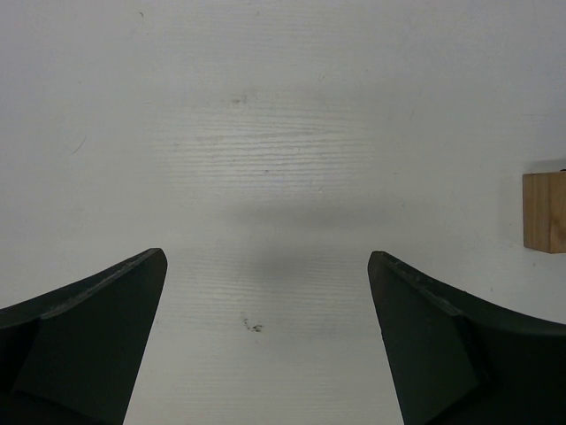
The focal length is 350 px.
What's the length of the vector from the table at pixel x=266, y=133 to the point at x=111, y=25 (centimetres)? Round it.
15
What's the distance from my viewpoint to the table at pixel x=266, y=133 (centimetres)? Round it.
28
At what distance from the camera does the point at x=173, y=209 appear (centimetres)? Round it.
28
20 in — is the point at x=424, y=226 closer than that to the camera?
Yes
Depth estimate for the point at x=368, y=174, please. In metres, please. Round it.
0.28
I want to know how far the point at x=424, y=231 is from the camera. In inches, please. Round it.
11
